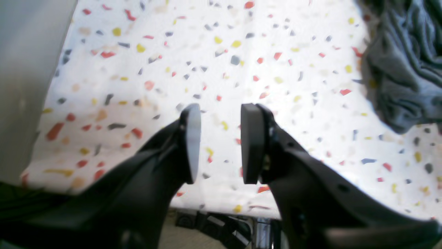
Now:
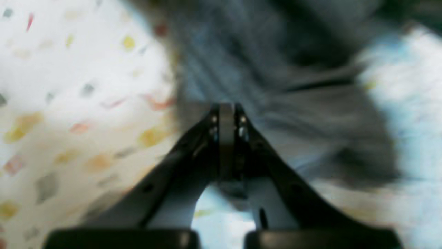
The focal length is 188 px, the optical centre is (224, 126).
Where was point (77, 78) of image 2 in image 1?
[319, 37]
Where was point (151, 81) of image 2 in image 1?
[350, 46]
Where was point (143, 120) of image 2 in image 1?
[344, 62]
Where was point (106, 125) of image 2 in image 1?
[329, 60]
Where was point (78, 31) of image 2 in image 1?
[322, 18]
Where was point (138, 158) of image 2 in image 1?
[340, 77]
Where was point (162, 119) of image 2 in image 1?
[353, 64]
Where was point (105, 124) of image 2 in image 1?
[328, 59]
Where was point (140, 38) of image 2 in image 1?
[346, 26]
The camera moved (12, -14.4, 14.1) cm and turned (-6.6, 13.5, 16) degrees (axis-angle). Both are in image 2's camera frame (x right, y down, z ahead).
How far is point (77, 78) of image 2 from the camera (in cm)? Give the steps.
In image 1: (319, 37)
Lens distortion: small
With the camera's turn undone = (319, 37) rotated by (6.6, -13.5, -16) degrees = (243, 0)
Parallax in x = 243 - 77 = 166 px
Pixels from centre = 243 - 224 = 19 px
Depth = (focal length * move right - pixels from centre * move ahead) / parallax = (188 * 12 - 19 * 14.1) / 166 = (2256 - 267.9) / 166 = 1988.1 / 166 = 12.0 cm
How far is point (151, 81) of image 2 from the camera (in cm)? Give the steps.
In image 1: (350, 46)
Lens distortion: small
With the camera's turn undone = (350, 46) rotated by (6.6, -13.5, -16) degrees = (272, 4)
Parallax in x = 272 - 151 = 121 px
Pixels from centre = 272 - 224 = 48 px
Depth = (focal length * move right - pixels from centre * move ahead) / parallax = (188 * 12 - 48 * 14.1) / 121 = (2256 - 676.8) / 121 = 1579.2 / 121 = 13.1 cm
